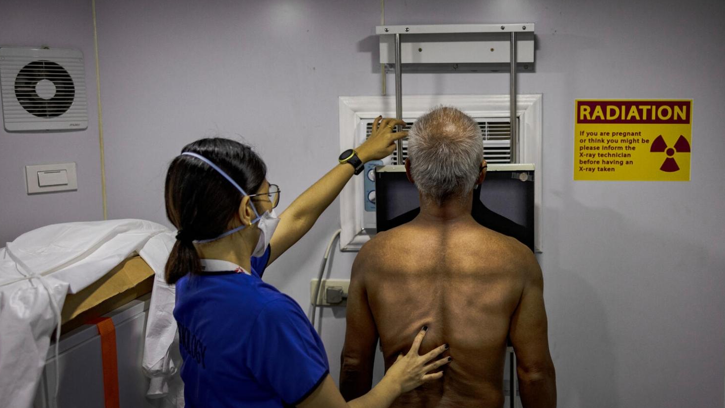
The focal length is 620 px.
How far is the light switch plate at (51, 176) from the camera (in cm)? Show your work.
Edges: (26, 180), (76, 176)
Physical span ~ 16.7 cm
Span in pixels = sqrt((76 - 26)**2 + (180 - 176)**2) = 50 px
Distance = focal length * physical span / span in pixels = 620 * 16.7 / 50 = 207.1 cm
